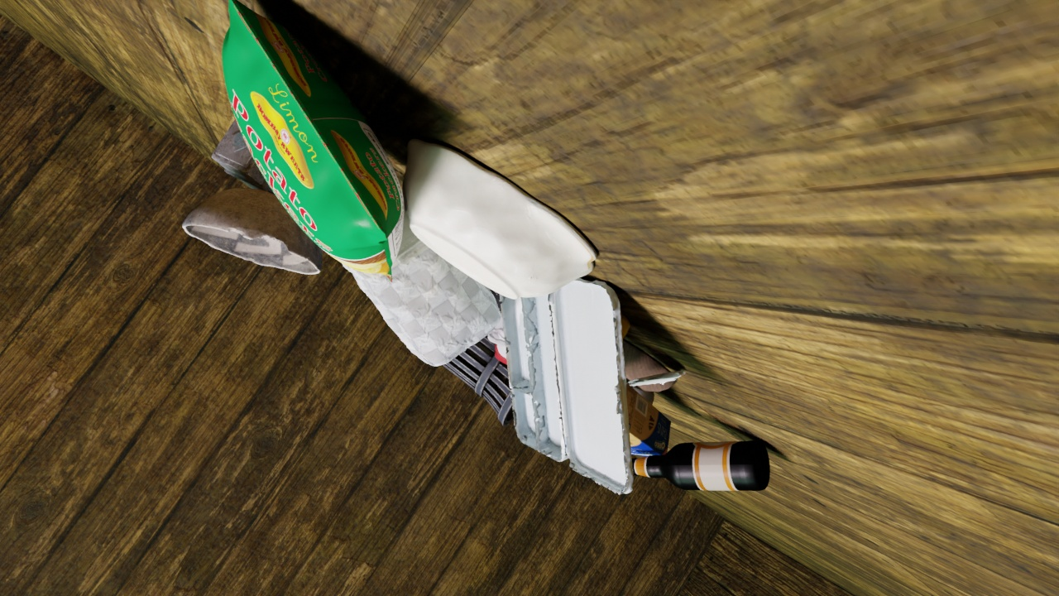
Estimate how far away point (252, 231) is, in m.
0.954
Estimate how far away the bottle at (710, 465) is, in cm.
95.7
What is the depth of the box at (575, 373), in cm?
74.6
